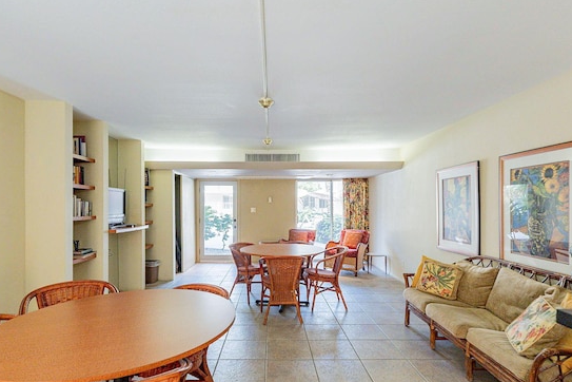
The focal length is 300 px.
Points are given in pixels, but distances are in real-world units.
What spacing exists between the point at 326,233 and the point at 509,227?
4.95 m

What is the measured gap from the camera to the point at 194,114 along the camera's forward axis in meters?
3.48

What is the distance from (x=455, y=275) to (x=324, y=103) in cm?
226

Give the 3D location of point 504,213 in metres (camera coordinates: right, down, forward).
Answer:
(2.19, 0.23, 3.12)

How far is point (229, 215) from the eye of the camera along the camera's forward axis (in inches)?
298

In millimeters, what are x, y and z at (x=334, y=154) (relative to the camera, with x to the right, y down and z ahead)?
(887, -667, 5680)

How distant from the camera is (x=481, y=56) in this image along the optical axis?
2.23m

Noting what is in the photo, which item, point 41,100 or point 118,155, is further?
point 118,155

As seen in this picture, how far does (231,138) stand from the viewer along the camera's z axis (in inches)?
186

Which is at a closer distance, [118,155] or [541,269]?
[541,269]

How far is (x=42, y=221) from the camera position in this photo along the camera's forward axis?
293 cm

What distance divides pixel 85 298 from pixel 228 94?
2.06m

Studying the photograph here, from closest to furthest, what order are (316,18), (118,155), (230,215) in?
(316,18) < (118,155) < (230,215)

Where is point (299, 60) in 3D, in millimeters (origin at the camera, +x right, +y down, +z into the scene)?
(94, -945, 2247)

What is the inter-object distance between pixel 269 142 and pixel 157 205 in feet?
8.73

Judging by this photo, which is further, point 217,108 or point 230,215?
point 230,215

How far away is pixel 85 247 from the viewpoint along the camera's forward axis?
142 inches

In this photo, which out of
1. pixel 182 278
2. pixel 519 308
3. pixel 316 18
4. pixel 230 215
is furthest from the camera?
pixel 230 215

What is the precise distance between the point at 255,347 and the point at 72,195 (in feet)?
8.11

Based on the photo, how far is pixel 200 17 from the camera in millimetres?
1710

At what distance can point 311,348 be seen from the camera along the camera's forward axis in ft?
9.50

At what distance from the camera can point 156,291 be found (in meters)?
2.18

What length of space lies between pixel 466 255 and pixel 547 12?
2692mm
